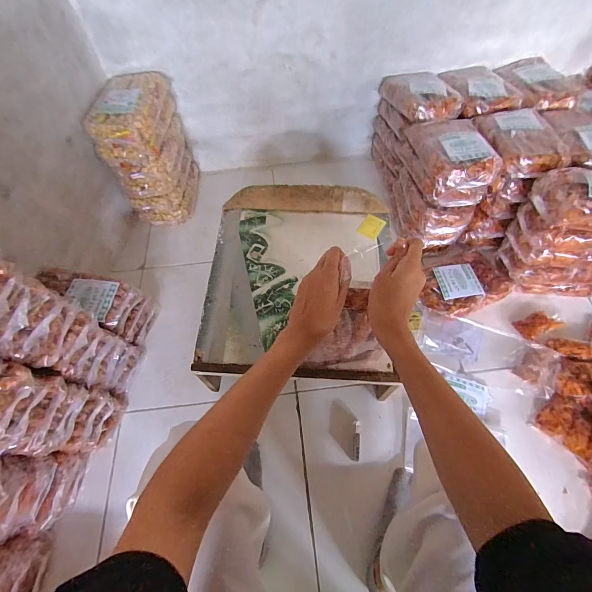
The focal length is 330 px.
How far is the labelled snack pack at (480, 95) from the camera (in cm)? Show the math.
Endpoints: (437, 74), (522, 105)
Actual size ≈ 25.8 cm
Size in the image = sqrt((522 - 437)^2 + (105 - 74)^2) = 90 px
Distance from the camera = focal length * actual size / size in the image = 330 * 25.8 / 90 = 94.6 cm
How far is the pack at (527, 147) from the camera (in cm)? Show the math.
Endpoints: (473, 121), (570, 162)
Actual size ≈ 25.9 cm
Size in the image = sqrt((570 - 473)^2 + (162 - 121)^2) = 105 px
Distance from the camera = focal length * actual size / size in the image = 330 * 25.9 / 105 = 81.4 cm
